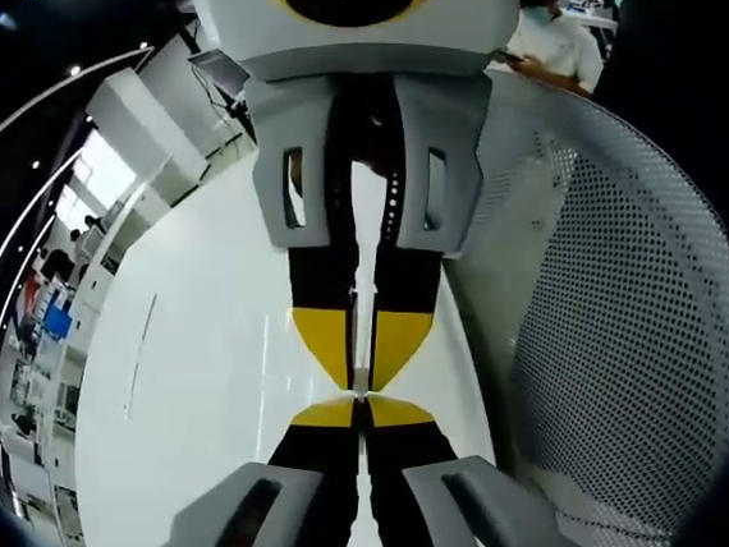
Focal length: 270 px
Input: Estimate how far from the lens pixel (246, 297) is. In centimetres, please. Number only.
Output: 34.5
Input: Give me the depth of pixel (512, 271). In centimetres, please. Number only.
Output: 22.9
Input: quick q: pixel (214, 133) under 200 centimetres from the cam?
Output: No
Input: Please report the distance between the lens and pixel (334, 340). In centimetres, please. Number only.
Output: 10.4
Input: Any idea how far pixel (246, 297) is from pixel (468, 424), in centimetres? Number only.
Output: 30.9
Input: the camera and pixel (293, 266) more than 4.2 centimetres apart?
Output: Yes
